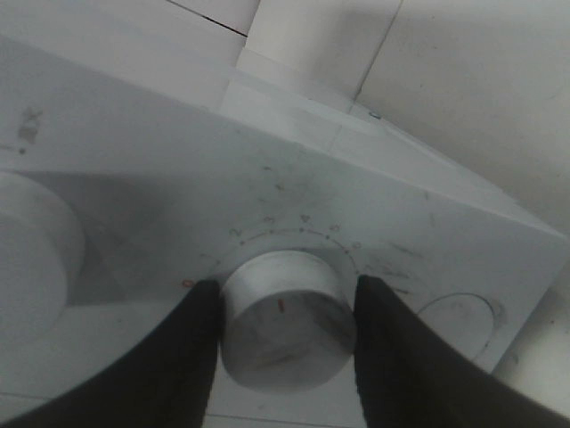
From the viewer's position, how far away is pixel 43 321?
0.326 feet

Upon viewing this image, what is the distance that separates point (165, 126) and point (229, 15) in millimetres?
847

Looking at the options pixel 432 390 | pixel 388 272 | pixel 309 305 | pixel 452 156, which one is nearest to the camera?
pixel 432 390

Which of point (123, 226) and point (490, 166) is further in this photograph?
point (490, 166)

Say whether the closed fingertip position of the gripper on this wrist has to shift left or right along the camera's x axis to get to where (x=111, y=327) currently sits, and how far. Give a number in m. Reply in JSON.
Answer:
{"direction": "left", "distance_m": 0.048}

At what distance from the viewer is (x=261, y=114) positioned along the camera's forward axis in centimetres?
12.7

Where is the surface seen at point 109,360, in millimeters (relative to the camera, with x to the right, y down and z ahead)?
(-50, 46, 127)

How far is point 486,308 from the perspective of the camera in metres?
0.152

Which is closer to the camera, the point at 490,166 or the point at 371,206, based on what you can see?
the point at 371,206

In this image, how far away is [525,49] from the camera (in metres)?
0.227

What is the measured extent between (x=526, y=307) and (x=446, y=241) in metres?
0.048

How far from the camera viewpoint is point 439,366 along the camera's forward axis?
3.04 inches

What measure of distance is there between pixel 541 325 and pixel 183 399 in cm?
15.0

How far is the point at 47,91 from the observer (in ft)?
0.315

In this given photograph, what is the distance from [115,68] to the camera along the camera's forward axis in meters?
0.103

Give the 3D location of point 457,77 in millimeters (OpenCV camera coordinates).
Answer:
(104, -72, 270)

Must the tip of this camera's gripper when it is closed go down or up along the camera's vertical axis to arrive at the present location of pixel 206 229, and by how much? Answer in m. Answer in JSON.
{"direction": "up", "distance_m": 0.023}

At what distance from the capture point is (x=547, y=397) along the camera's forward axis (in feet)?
0.539

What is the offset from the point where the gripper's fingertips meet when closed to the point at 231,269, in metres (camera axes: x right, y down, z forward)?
(-0.015, -0.011, 0.003)

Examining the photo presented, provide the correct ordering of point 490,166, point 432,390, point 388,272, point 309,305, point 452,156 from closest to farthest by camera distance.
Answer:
point 432,390 < point 309,305 < point 388,272 < point 490,166 < point 452,156

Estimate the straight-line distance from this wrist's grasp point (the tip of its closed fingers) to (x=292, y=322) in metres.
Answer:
0.011

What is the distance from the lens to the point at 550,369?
0.545 feet

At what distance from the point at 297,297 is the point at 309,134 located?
1.90 inches

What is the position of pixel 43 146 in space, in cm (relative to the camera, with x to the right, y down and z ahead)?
(-5.4, -1.1, 10.0)

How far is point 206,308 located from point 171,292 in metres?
0.026

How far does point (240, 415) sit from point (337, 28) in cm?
42.4

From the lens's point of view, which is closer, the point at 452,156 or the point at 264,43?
the point at 452,156
